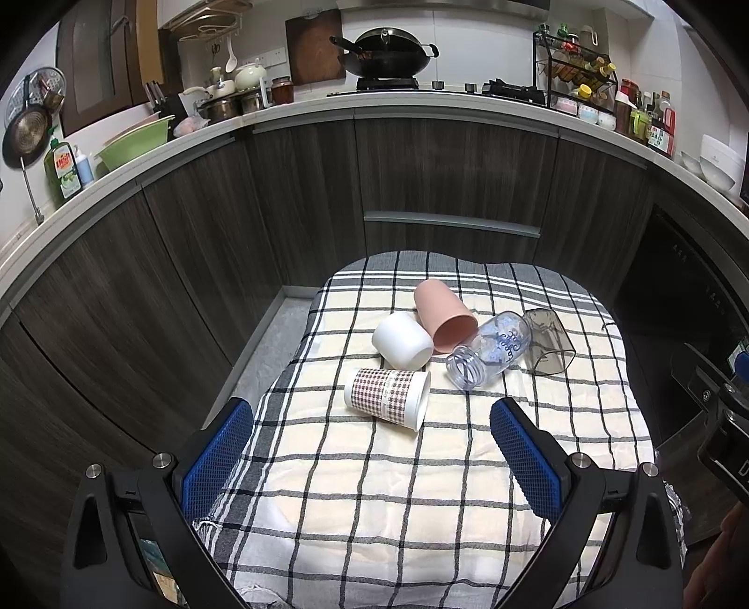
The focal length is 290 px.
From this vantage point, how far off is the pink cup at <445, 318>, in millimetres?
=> 375 mm
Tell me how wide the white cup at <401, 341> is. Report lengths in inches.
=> 3.2 in
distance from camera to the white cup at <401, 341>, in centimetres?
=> 36.6 cm
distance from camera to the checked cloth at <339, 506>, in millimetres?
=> 271 mm
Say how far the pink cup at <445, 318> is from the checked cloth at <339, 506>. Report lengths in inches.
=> 10.7 in
